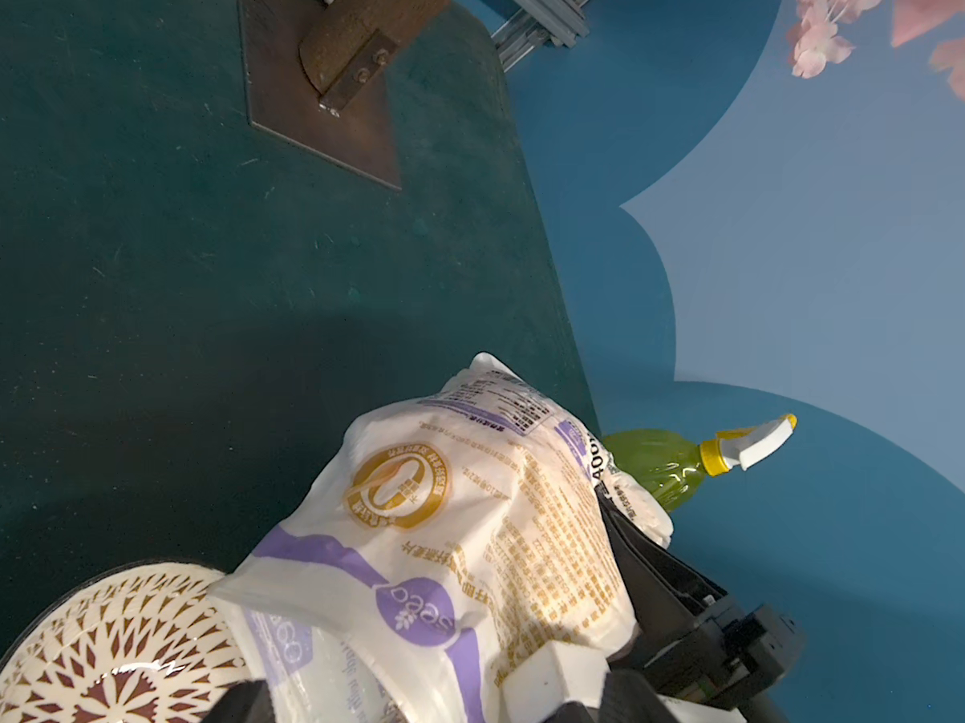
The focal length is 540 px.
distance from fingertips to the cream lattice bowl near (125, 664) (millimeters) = 201
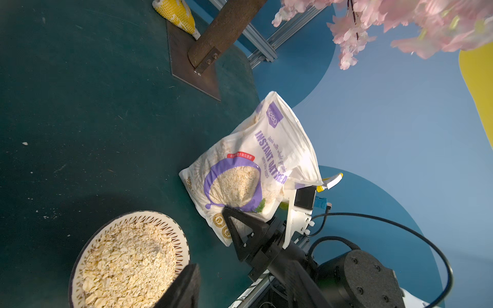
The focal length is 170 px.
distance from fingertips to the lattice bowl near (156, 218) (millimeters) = 158
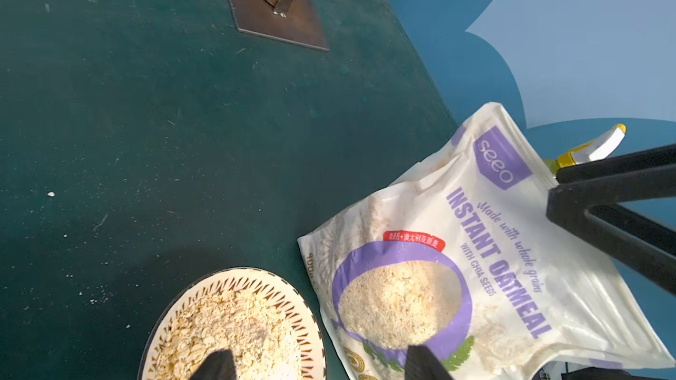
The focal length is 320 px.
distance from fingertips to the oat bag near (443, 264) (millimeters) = 137
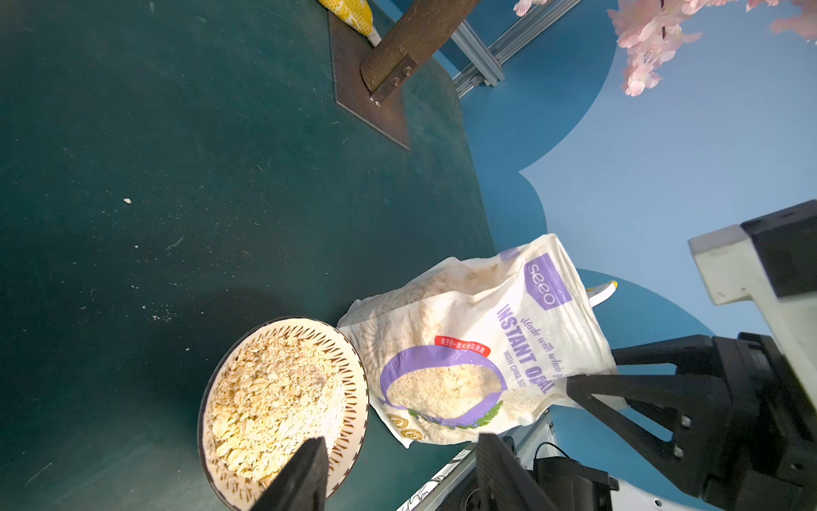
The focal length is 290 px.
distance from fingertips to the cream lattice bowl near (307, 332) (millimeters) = 139
